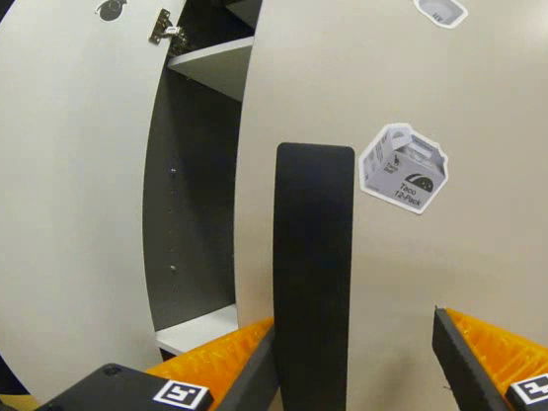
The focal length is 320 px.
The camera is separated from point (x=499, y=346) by 8.8 centimetres.
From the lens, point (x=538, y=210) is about 13.9 centimetres away.
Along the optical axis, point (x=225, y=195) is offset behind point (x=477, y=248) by 41.3 centimetres.
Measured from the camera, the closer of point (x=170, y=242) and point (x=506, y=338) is point (x=506, y=338).
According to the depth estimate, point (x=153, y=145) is 41.2 centimetres from the camera.
